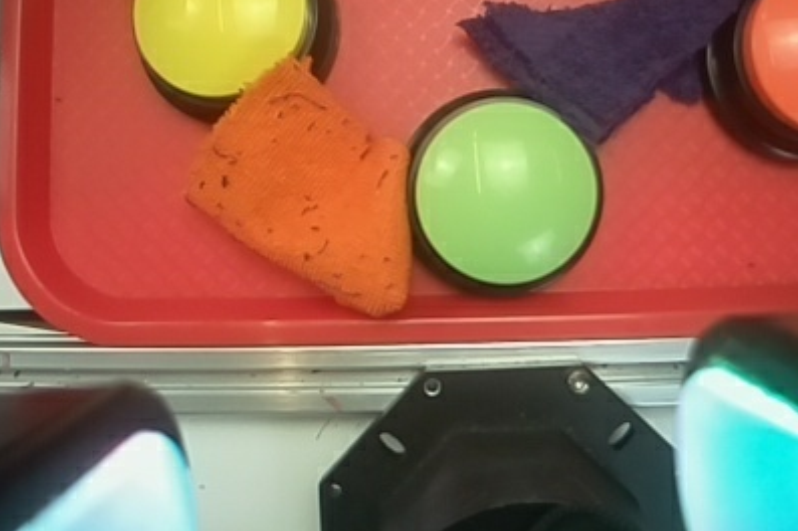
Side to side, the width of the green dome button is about 7.4 cm.
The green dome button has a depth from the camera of 25.7 cm.
